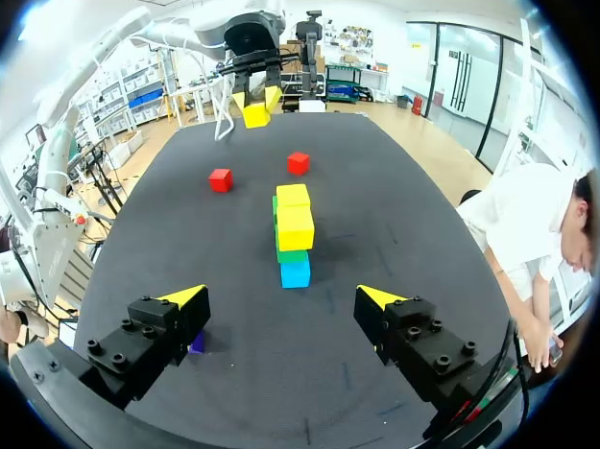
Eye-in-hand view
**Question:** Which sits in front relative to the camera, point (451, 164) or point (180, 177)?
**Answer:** Point (180, 177)

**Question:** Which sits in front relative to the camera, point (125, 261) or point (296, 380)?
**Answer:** Point (296, 380)

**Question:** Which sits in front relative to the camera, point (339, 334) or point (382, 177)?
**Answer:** Point (339, 334)

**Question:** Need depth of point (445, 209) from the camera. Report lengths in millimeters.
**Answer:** 315 millimeters

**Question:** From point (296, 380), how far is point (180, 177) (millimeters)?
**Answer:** 413 millimeters

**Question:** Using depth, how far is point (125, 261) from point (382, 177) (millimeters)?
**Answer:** 486 millimeters

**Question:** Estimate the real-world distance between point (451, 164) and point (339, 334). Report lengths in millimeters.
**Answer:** 2773 millimeters

